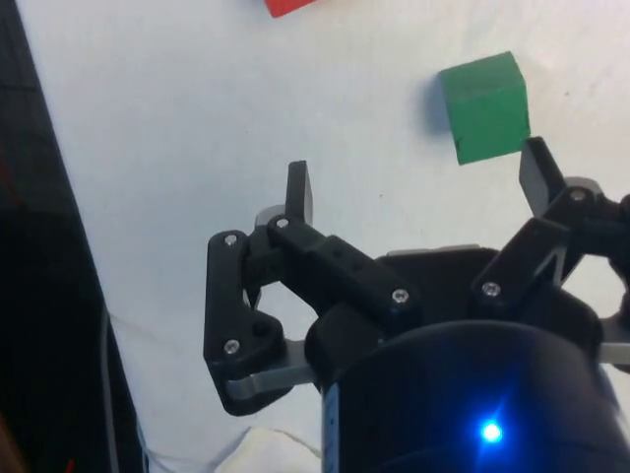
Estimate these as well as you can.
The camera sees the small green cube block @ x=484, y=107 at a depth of 39 centimeters.
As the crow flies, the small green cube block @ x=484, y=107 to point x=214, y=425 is 51 centimeters.
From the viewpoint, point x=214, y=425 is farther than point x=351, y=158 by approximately 25 centimeters.
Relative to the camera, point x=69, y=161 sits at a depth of 49 centimeters.
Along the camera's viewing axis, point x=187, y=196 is 51 centimeters out.
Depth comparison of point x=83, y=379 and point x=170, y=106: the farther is point x=83, y=379.
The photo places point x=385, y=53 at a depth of 42 centimeters.
